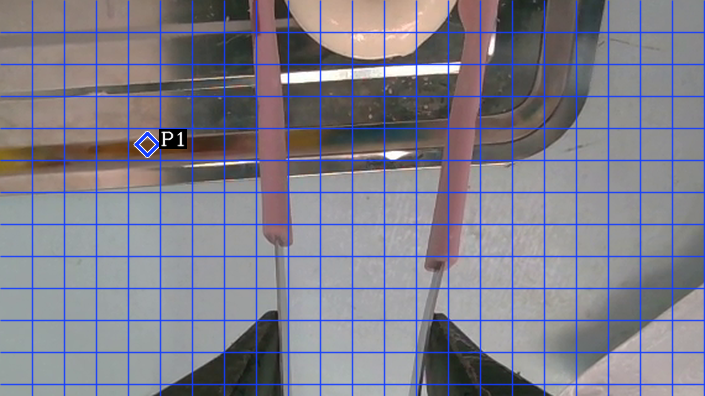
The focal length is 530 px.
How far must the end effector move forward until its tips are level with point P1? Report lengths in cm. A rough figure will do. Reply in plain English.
Ignoring sideways offset, point P1 is ahead of the fingertips along the gripper's axis by 12 cm.
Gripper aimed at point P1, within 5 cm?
No.
